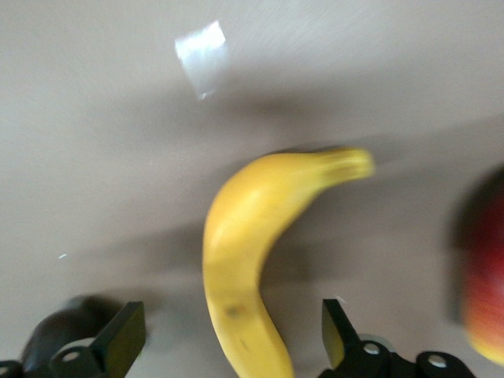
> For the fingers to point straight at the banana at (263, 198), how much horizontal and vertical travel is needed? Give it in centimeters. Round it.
right: 1cm; up: 6cm
